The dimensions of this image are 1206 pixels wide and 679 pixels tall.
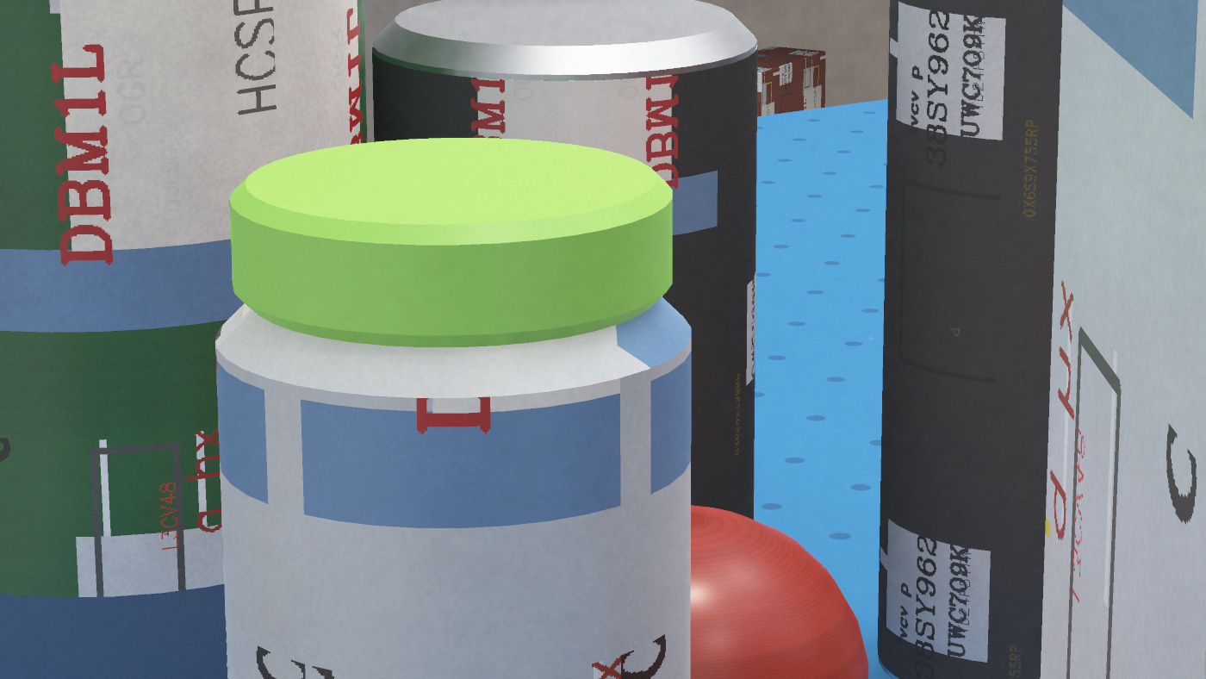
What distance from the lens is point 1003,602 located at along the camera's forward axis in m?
0.55

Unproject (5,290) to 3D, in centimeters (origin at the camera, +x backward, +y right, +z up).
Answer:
(-49.8, -9.3, 0.8)

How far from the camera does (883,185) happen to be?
3.250 ft

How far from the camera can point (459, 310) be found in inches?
14.93

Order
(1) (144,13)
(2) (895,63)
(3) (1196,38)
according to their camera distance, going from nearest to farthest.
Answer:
(3) (1196,38)
(1) (144,13)
(2) (895,63)

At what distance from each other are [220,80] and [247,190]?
0.335ft

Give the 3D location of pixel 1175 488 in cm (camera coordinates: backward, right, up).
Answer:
(-24.3, 4.3, -1.1)

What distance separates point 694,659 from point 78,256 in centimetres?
11.4

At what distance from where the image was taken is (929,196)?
543 millimetres

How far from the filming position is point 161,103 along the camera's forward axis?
1.615 ft

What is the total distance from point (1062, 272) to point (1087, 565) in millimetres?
27

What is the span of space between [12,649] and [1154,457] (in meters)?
0.30

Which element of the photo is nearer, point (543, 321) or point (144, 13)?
point (543, 321)

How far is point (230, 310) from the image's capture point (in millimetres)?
505

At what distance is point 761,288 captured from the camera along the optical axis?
2.842 feet

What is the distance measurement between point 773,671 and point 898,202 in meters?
0.11

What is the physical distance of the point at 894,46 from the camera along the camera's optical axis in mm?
548

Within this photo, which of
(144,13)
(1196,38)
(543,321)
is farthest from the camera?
(144,13)

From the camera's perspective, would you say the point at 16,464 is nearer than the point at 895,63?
Yes

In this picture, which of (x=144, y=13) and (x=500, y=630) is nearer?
(x=500, y=630)

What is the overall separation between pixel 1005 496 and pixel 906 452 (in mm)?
21

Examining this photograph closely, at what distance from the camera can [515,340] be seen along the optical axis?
1.257 ft

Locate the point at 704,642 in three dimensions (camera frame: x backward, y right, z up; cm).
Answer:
(-47.6, 1.5, -4.5)
